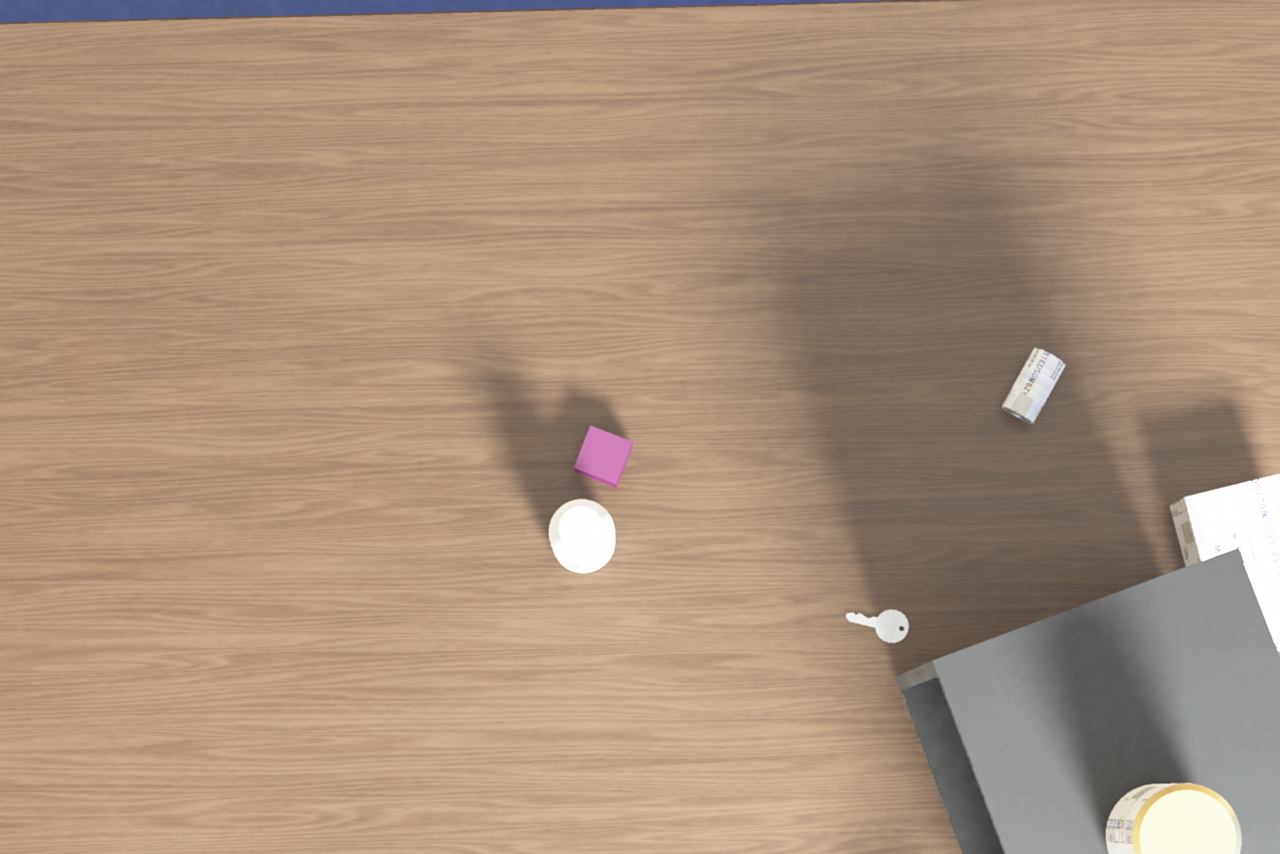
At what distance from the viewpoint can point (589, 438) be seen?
247.5 cm

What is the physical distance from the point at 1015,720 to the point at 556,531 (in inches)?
15.35

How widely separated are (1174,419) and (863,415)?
0.229 metres

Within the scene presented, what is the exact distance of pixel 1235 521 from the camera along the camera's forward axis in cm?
243.2

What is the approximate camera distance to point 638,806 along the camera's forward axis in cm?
247.9

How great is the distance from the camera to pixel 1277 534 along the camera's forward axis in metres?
2.432

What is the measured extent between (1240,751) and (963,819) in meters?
0.336

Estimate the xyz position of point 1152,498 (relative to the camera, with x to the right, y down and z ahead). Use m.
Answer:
(0.377, 0.053, 2.504)

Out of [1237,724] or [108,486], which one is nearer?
[1237,724]

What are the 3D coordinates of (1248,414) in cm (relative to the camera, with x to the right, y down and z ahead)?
(44.8, -0.9, 251.1)

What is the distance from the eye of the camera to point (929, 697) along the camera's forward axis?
2.478 m

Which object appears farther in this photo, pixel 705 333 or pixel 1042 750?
pixel 705 333

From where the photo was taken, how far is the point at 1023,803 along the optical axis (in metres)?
2.173

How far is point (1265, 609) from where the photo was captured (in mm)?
2426

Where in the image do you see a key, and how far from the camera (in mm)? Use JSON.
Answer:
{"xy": [884, 624], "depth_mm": 2491}

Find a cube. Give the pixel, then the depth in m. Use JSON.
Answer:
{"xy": [603, 456], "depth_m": 2.473}

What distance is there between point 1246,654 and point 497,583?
585 millimetres

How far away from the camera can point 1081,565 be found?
2.499m
